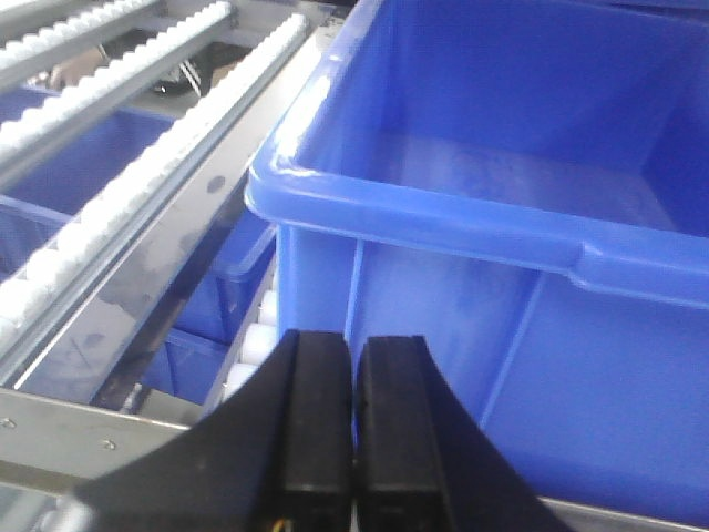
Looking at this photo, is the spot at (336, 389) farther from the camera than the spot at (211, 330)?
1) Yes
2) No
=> 2)
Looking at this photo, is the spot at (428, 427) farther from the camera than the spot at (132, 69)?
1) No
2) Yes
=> 1)
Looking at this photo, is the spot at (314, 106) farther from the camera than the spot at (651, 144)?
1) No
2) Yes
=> 1)
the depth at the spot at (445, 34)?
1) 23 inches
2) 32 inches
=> 1)
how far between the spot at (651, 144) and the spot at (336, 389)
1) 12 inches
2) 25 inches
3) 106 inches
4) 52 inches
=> 2)
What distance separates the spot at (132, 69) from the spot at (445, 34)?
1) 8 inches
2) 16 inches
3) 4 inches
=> 2)
